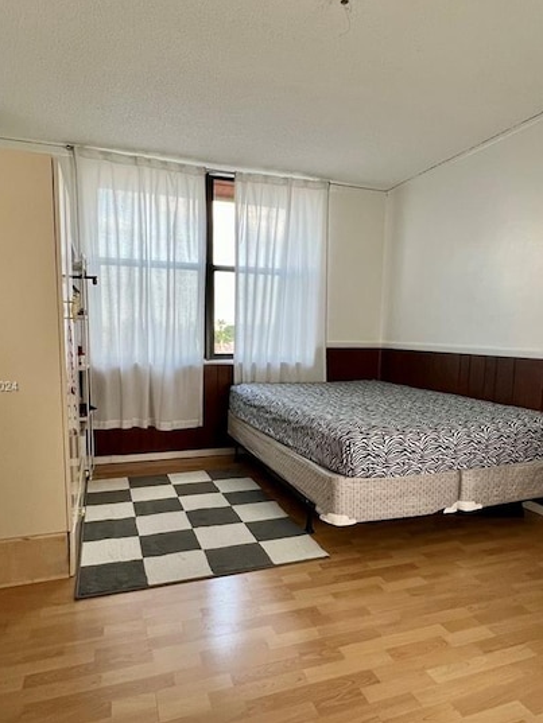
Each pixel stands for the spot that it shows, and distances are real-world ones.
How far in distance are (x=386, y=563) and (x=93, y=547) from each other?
147 centimetres

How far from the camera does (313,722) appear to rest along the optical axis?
1.23 meters

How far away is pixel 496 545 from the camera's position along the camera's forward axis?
7.77ft

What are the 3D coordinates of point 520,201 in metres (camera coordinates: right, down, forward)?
(1.66, -1.05, 3.06)

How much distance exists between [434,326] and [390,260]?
944 millimetres

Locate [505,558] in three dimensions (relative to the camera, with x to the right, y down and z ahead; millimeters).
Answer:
(1193, 1008, 2232)

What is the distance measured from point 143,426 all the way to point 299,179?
100 inches

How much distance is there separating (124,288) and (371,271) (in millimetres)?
2336

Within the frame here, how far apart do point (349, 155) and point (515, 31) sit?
1582 millimetres

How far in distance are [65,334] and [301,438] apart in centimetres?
132

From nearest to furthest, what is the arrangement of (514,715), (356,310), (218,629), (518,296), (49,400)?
1. (514,715)
2. (218,629)
3. (49,400)
4. (518,296)
5. (356,310)

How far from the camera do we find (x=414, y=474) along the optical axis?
2.20 meters

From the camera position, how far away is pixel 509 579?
6.64 ft

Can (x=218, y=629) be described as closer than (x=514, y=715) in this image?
No

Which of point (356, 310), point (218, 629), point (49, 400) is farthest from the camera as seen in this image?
point (356, 310)

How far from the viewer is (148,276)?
3.68 meters

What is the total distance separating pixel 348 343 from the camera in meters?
4.46

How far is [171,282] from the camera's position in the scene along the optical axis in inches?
148

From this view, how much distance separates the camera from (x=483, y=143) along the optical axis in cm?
336

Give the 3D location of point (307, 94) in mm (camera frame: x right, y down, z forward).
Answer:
(212, -1537, 2721)

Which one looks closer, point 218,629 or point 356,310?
point 218,629

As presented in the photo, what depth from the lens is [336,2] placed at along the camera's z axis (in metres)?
1.98

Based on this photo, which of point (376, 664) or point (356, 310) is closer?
point (376, 664)
